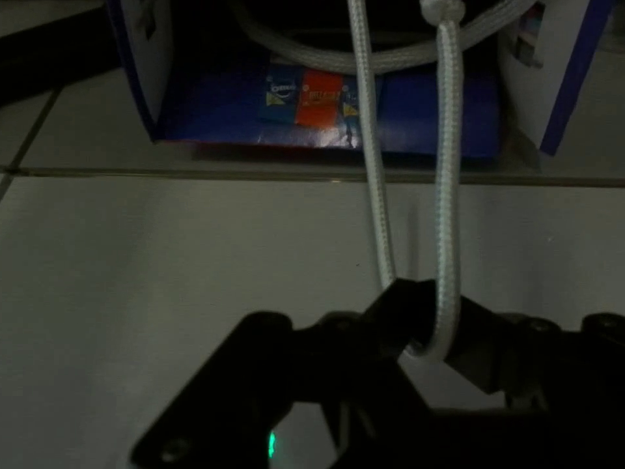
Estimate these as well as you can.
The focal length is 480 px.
depth of the surface at (469, 182)
Roughly is fine.
Answer: ~33 cm
Estimate the distance that separates the surface at (559, 93) and the surface at (569, 64). Roughly is fine.
Answer: ~2 cm
When you look at this photo, can you tell me which of the two, the surface at (569, 64) or the surface at (249, 205), is positioned farther away from the camera that took it?
Answer: The surface at (249, 205)
Tell me which of the surface at (55, 400) and the surface at (62, 142) is more distant from the lens.
Answer: The surface at (62, 142)
What's the z-distance of the surface at (117, 179) from the camera? Roughly is fine.
Answer: ~36 cm
Kindly provide the distance between the surface at (469, 182) and the surface at (62, 142). Roughly is fine.
Answer: ~31 cm
I want to know how far the surface at (559, 93) is from the camera. Roughly is fine.
Answer: ~28 cm
